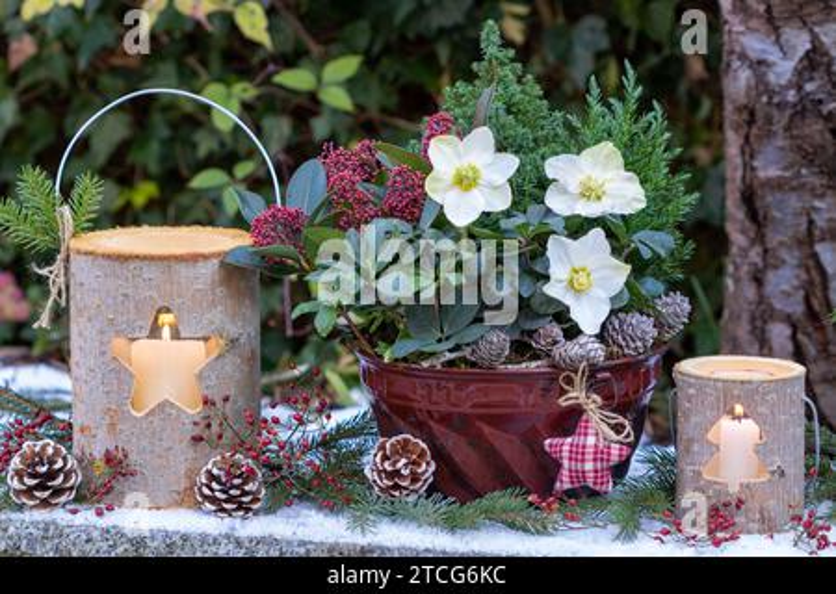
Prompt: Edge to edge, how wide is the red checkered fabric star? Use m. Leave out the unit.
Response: 0.06

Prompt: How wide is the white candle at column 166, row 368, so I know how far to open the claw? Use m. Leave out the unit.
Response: 0.07

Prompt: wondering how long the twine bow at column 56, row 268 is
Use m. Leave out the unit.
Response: 0.10

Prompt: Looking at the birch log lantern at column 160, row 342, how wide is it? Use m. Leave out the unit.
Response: 0.14

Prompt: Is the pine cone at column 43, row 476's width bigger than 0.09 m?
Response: no

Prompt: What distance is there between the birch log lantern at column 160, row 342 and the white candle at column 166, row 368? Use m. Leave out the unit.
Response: 0.02

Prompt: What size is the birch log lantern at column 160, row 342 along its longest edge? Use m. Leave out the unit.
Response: 0.32

